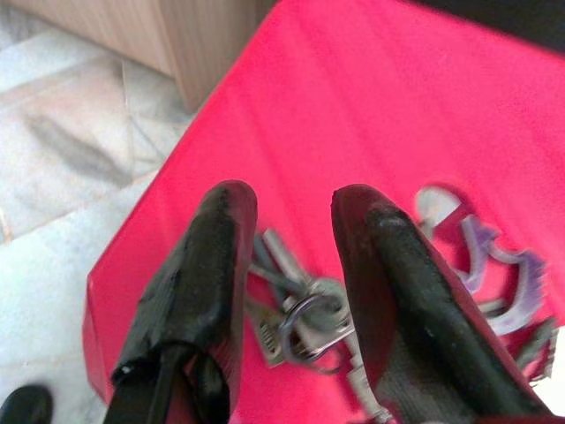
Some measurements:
how far the red stool at (371, 116) from the point at (305, 322)
Answer in inches.
Answer:
4.1
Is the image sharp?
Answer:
No, it is rather soft and blurry, especially around the small objects.
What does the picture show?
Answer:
Two dark gripper fingers reach over a bright red surface with small metal pieces and a purple curved object on it, above a pale tiled floor.
For the red stool at (371, 116) and the point at (305, 322), which is farther from the camera?
Answer:
red stool
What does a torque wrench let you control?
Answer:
How tightly a fastener is turned
How far does point (328, 299) lie from the point of view of this shot? Answer in inches.
Answer:
5.2
which of point (562, 315) and point (227, 268) does the camera see from farther away
Answer:
point (562, 315)
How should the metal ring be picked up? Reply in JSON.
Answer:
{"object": "metal ring", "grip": "pinch the rim between the fingertips", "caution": "it lies among other metal pieces, so lift slowly in case they come along"}
